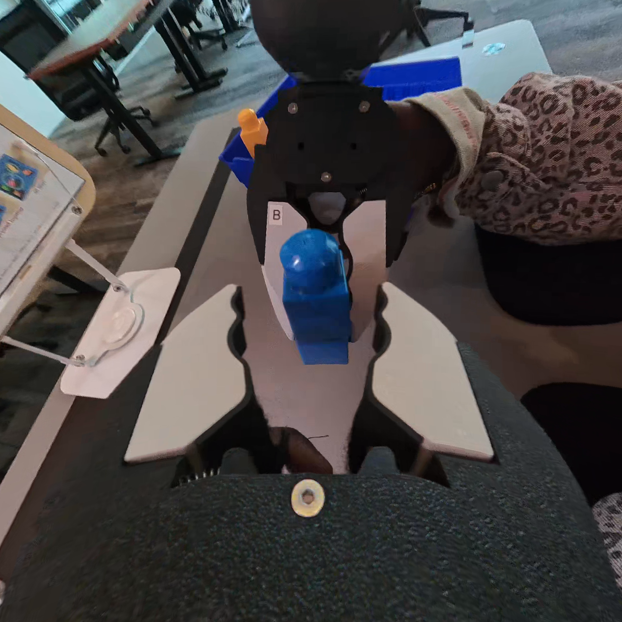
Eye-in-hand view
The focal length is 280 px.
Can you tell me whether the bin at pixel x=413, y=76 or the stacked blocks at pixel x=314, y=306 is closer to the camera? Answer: The stacked blocks
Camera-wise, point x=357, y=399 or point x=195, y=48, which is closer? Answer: Point x=357, y=399
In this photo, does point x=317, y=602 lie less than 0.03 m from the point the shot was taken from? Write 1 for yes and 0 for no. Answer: 0
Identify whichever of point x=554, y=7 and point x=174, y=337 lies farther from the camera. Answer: Point x=554, y=7
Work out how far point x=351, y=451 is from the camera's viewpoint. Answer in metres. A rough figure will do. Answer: About 0.28 m
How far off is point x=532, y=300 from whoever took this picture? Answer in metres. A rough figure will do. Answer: About 0.27 m
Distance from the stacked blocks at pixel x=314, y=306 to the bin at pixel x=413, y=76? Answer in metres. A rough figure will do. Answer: About 0.44 m
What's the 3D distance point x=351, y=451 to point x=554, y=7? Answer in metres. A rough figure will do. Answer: About 2.68 m
